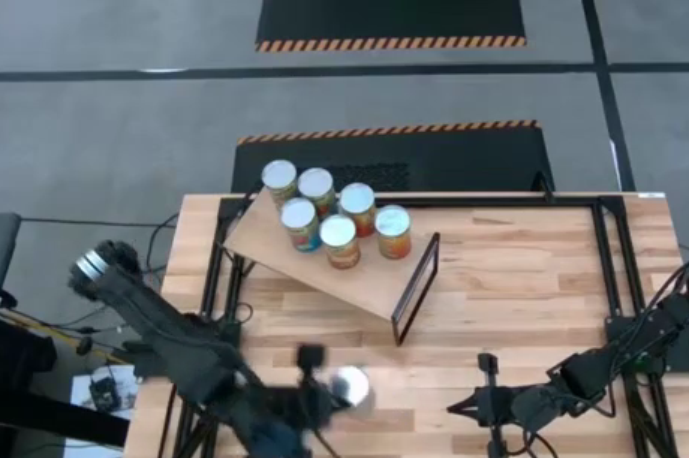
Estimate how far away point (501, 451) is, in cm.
78.5
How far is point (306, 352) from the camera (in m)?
0.72
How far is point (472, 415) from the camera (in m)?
0.83
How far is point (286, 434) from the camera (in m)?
0.60
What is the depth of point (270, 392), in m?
0.67
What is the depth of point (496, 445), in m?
0.79
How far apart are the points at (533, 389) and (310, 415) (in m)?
0.33
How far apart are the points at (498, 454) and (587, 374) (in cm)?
19.6
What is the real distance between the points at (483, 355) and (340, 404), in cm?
25.9
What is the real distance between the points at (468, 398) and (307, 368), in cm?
29.9
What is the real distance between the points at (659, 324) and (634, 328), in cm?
3.6
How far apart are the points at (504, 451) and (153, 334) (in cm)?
56.2
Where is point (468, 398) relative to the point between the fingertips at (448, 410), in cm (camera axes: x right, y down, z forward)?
3.3, -2.8, -2.4
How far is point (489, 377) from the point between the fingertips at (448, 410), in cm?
9.8
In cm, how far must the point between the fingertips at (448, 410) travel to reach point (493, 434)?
10.0
